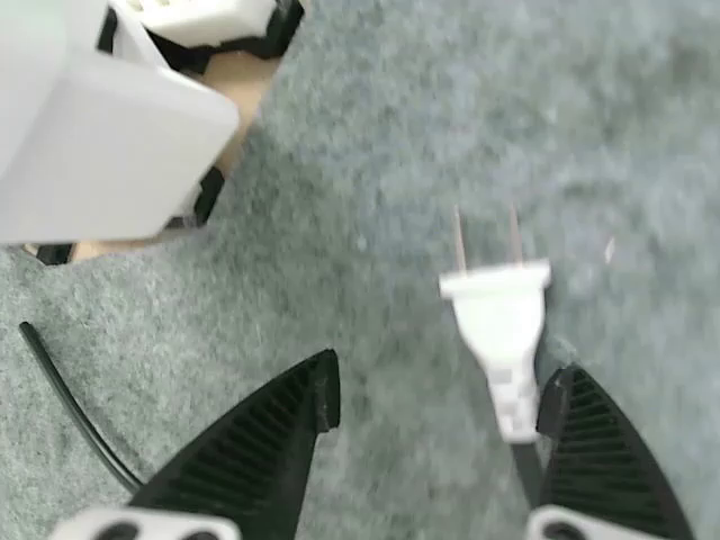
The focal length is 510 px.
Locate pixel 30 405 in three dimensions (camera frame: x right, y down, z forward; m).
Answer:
(-0.124, 0.050, 0.186)

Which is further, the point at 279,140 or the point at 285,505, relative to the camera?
the point at 279,140

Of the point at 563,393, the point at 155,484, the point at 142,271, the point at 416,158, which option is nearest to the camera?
the point at 155,484

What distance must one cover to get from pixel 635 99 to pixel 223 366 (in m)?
0.133

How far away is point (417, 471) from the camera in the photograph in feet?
0.463

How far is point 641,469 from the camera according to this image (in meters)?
0.088

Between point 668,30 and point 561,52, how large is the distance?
0.88 inches

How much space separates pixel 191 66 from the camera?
0.152 meters

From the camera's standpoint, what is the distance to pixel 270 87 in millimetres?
143

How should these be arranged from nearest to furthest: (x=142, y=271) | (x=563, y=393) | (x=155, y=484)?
(x=155, y=484), (x=563, y=393), (x=142, y=271)

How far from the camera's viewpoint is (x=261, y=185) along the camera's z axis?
0.483 ft

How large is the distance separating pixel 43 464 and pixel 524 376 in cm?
17.7

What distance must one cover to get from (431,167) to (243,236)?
5.9 centimetres

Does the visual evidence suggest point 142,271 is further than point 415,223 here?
Yes

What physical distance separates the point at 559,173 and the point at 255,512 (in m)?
0.098

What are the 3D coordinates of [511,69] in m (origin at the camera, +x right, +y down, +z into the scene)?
(0.034, -0.048, 0.123)

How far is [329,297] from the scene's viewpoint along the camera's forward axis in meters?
0.144

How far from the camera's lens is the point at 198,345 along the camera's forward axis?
0.525 feet

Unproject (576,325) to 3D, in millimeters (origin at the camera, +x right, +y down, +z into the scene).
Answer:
(50, 14, 124)

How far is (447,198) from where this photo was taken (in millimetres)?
131

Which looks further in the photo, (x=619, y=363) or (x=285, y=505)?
(x=619, y=363)

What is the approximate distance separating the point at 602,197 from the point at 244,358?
0.357ft

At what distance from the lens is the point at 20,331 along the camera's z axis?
7.18 inches
